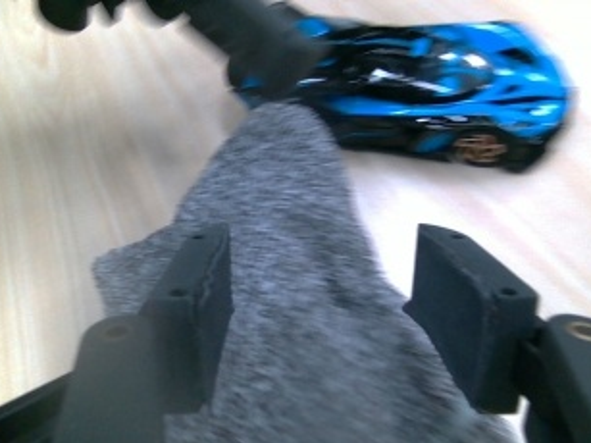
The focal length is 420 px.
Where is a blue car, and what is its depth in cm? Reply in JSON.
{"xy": [441, 91], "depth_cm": 17.3}
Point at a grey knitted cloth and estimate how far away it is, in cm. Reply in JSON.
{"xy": [335, 391], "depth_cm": 12.5}
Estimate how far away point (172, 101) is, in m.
0.25
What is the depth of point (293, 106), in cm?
19.4
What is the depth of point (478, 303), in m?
0.07
